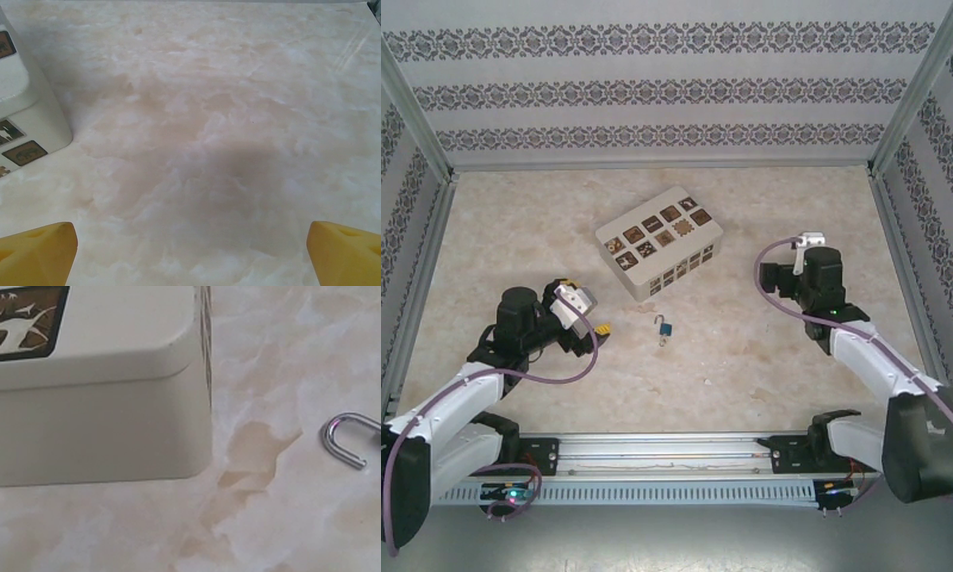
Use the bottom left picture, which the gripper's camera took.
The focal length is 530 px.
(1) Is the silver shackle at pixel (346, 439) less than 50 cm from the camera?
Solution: Yes
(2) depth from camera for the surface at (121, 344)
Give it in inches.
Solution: The camera is 6.9 in from the surface at (121, 344).
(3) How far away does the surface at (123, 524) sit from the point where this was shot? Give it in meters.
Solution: Close to 0.230 m.
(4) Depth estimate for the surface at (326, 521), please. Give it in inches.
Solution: That's 8.6 in.
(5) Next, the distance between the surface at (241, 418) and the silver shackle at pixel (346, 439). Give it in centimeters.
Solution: Just about 4.8 cm.
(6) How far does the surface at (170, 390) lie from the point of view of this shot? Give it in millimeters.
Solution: Its depth is about 192 mm.
